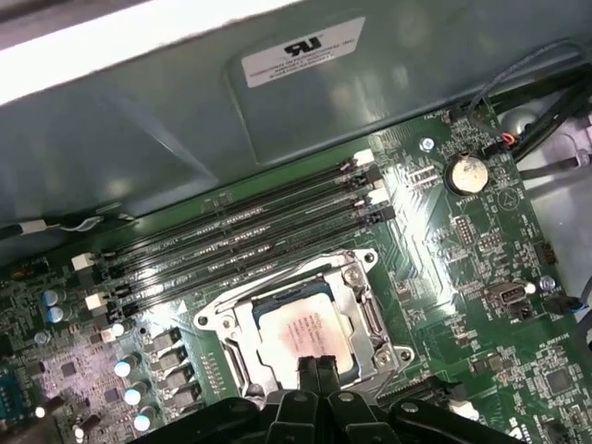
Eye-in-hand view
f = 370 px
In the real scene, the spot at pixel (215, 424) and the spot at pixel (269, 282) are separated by 0.102 meters, point to point.
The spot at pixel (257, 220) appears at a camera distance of 0.197 meters.
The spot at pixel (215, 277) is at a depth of 0.196 meters.
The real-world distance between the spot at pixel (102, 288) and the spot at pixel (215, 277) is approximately 0.056 meters.
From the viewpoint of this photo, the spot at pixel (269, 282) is 0.195 meters away.
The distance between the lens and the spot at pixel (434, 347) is 0.199 meters.
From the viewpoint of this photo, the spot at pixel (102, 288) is 0.182 meters away.
